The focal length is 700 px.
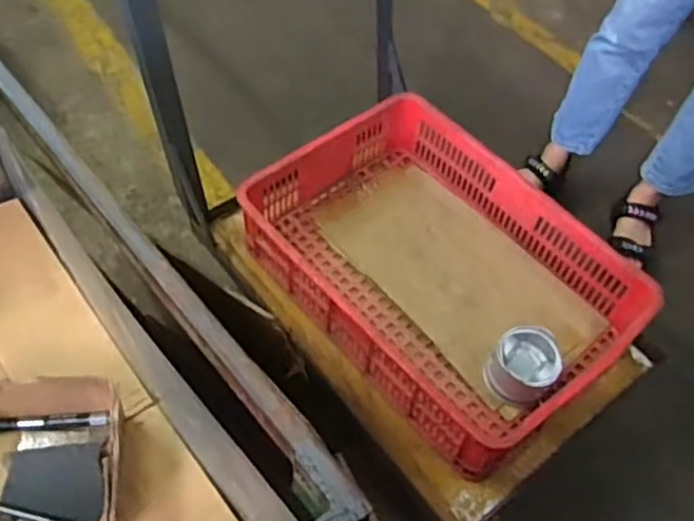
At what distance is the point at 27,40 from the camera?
1887 millimetres

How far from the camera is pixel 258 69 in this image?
190.3cm

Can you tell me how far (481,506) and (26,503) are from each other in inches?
25.09

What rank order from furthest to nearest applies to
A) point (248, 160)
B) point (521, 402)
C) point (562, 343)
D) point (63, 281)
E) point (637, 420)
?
point (248, 160) → point (637, 420) → point (562, 343) → point (521, 402) → point (63, 281)

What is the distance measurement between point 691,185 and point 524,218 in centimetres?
40.1

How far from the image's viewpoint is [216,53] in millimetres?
1951

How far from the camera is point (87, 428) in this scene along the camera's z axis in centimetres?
80.0

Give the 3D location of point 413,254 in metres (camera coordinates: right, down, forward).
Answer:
(0.124, -0.011, 1.295)

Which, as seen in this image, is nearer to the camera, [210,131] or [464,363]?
[464,363]

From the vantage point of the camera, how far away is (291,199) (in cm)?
131.3

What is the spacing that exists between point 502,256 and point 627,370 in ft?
0.963

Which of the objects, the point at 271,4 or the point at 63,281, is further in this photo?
the point at 271,4

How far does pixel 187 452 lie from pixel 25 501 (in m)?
0.171

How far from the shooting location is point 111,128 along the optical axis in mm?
1709

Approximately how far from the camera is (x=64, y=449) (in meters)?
0.774

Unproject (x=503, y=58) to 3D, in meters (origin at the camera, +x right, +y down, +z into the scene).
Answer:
(0.428, -0.552, 1.906)

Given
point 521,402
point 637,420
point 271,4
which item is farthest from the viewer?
point 271,4

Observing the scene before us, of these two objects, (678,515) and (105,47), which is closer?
(678,515)

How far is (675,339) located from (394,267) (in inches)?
22.61

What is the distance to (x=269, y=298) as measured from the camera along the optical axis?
1.273 meters

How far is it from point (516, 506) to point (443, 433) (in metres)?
0.461

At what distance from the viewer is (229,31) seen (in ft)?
6.570

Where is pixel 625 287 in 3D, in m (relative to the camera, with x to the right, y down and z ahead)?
(0.474, 0.046, 1.186)
